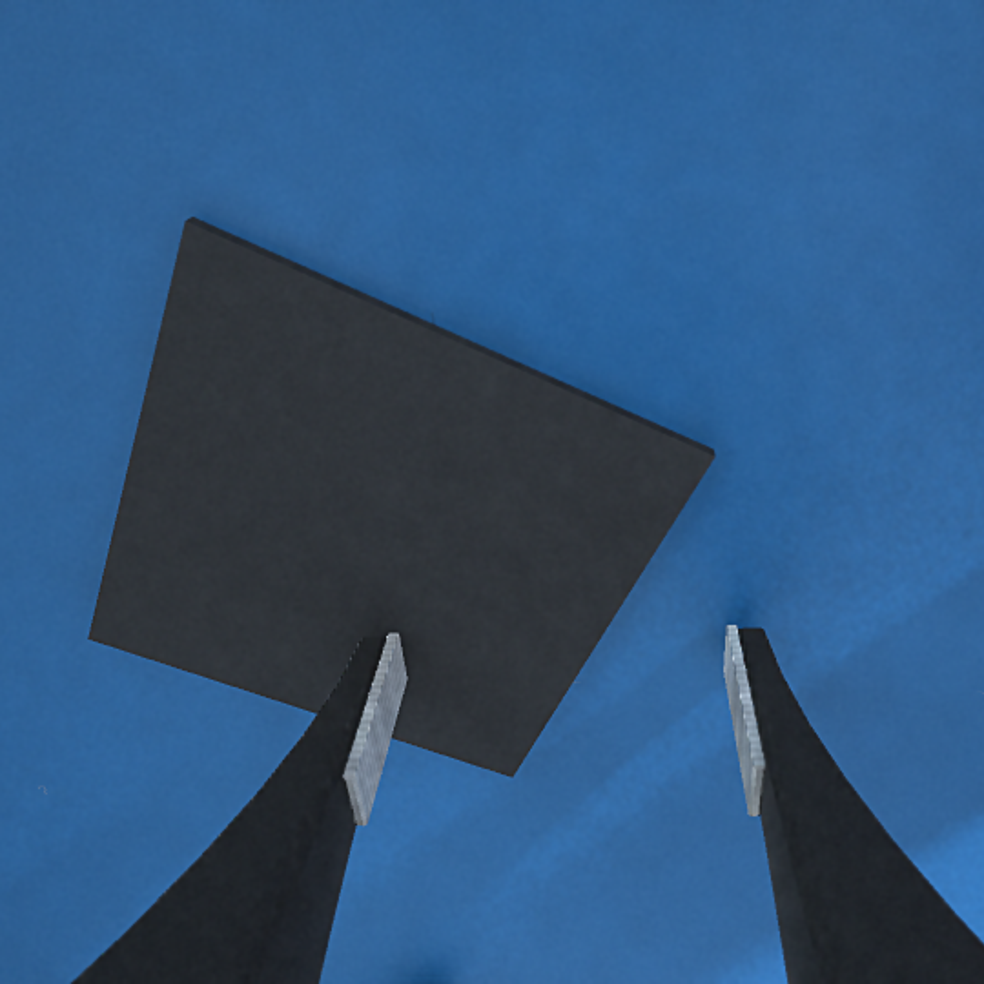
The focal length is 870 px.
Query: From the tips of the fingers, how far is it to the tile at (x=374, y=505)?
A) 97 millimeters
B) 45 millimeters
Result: B
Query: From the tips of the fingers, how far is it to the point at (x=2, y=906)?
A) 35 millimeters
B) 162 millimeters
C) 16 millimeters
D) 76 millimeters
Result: B
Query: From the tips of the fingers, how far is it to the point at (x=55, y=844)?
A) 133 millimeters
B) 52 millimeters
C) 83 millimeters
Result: A
